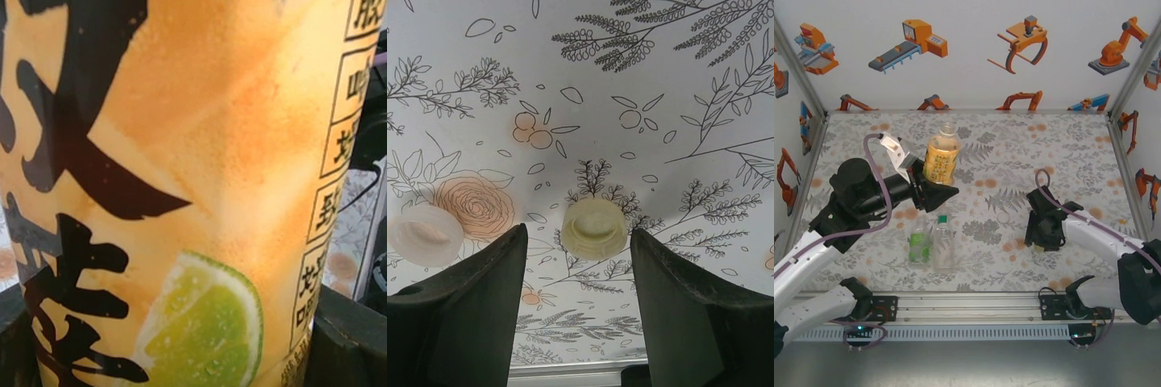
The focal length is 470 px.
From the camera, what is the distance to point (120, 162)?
0.06 meters

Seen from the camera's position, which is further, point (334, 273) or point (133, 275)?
point (334, 273)

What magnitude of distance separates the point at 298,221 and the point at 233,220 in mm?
12

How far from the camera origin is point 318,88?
2.42 inches

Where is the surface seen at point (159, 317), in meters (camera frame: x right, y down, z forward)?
(-0.005, 0.019, 0.071)

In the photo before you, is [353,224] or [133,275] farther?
[353,224]

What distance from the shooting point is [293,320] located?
81 millimetres

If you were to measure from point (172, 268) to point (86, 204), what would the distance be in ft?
0.05

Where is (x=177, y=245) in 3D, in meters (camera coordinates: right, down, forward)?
(-0.002, 0.007, 0.066)

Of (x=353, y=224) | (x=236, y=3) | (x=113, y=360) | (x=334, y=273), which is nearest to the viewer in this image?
(x=236, y=3)

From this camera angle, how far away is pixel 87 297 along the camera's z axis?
72 millimetres

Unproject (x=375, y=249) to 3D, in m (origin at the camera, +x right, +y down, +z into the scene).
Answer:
(0.238, 0.074, 0.616)

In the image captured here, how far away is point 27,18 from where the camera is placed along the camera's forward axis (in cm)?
5.6

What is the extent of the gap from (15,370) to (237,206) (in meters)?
0.05

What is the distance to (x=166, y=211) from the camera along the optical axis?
63 millimetres

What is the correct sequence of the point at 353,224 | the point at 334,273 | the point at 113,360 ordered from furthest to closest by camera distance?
the point at 353,224, the point at 334,273, the point at 113,360

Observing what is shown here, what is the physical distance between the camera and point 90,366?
0.08 meters

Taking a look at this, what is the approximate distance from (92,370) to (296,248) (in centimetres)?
4.0

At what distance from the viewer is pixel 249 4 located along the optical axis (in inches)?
2.06

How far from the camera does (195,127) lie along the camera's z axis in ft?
0.19

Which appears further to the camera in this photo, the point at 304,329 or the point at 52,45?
the point at 304,329

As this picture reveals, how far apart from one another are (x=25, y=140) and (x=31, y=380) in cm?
5.0

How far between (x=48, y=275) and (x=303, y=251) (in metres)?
0.04
